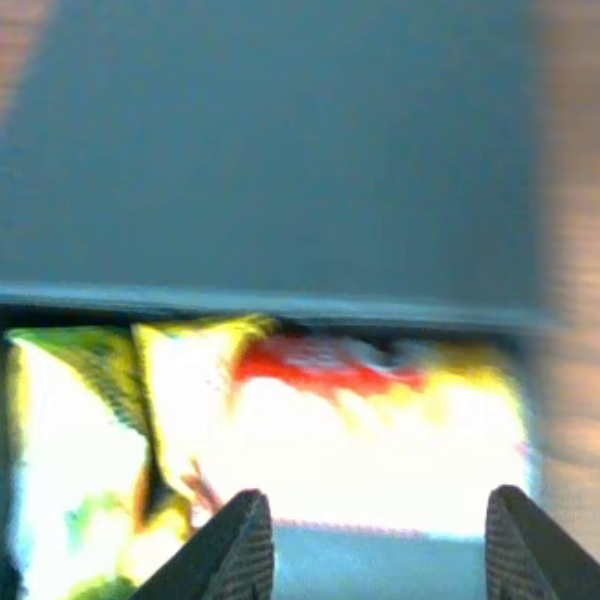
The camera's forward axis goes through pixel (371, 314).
<question>Quick one: the lid relative to the gripper fingertips, in m, axes x right, y up, z forward?</question>
<answer>(-0.037, 0.092, 0.113)</answer>
<question>from the fingertips to the yellow-green snack packet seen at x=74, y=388, what's the x, y, z offset in m? axes are x right, y up, z forward.</question>
<answer>(-0.111, 0.007, 0.126)</answer>
